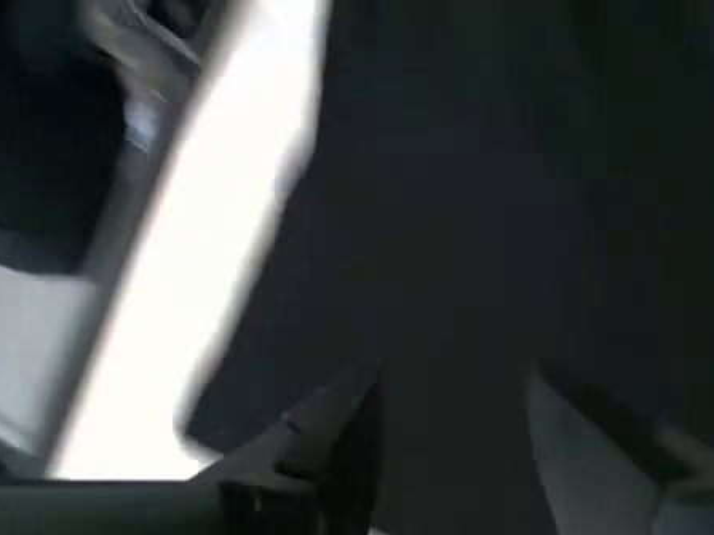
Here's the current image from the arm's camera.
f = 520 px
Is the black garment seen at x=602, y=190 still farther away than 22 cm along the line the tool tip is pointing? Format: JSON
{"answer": false}
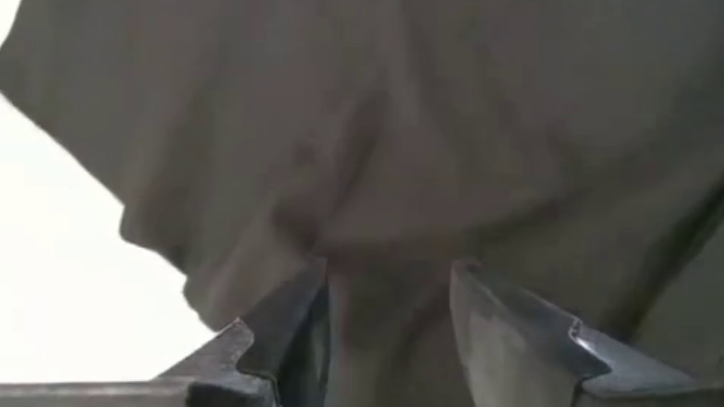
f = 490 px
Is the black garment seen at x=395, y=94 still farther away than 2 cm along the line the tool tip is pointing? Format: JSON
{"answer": true}
